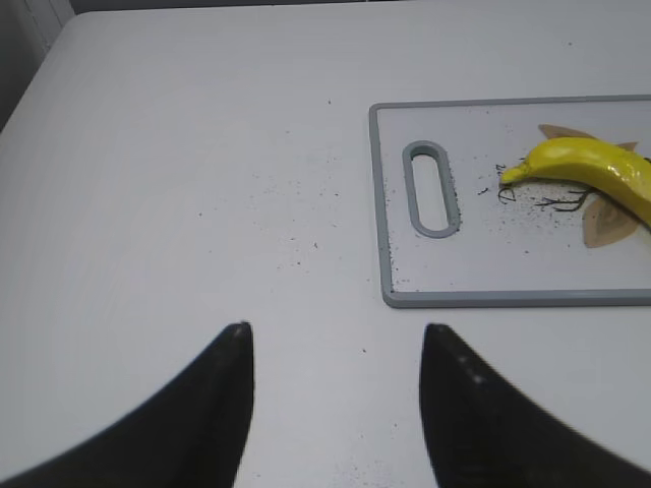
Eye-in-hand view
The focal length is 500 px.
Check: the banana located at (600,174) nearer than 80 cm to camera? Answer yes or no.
Yes
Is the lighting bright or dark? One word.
Bright
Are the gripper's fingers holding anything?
No, they're empty.
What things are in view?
A banana, a cutting board, a white table and two dark gripper fingers.
